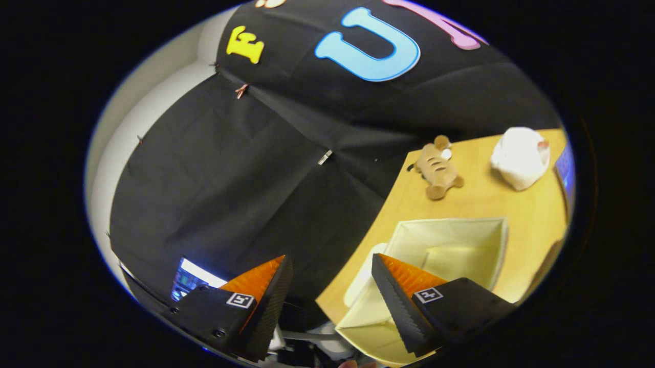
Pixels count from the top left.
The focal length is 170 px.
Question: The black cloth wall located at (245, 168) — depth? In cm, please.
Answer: Depth: 80.1 cm.

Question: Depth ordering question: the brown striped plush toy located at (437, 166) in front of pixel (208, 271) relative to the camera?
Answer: Yes

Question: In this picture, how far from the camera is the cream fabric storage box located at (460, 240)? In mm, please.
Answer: Looks like 232 mm.

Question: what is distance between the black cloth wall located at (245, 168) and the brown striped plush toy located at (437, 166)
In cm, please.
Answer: Around 85.7 cm.

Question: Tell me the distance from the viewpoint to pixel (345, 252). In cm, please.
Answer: Somewhere near 91.1 cm.

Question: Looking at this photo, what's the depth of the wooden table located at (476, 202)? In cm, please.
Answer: Approximately 31.3 cm.

